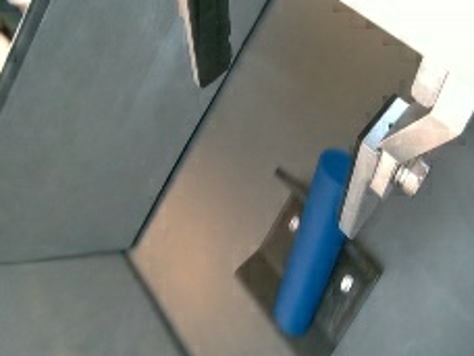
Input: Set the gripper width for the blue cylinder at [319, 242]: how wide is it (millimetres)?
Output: around 35 millimetres
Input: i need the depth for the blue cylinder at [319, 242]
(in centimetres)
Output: around 27.1 centimetres
